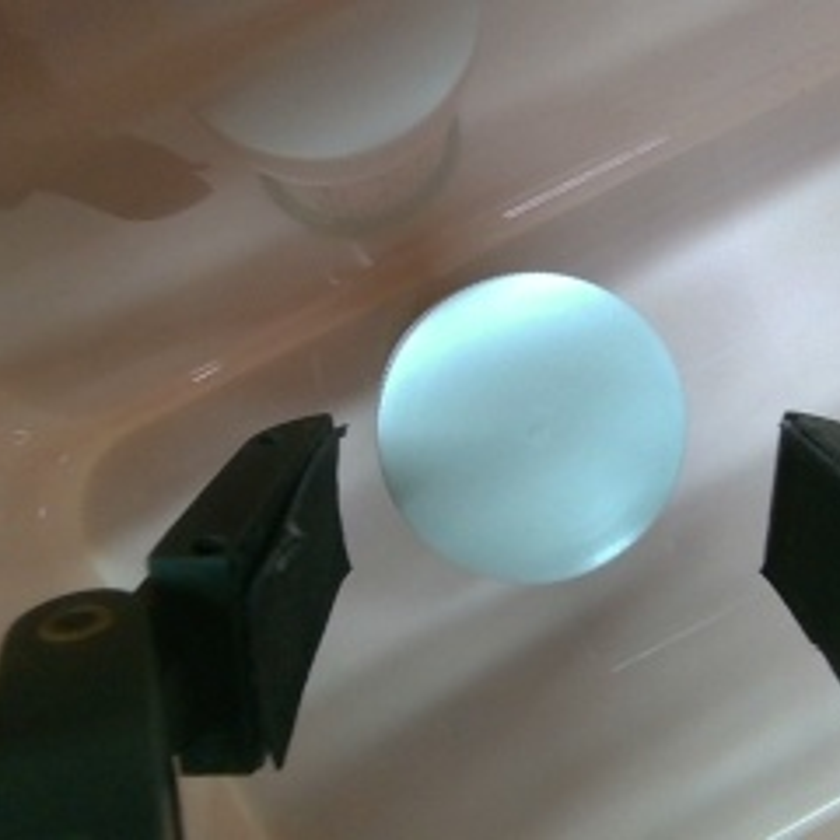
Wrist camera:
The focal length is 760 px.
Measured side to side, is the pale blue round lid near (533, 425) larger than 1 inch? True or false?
true
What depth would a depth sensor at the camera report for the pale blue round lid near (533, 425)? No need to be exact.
4 inches, roughly.
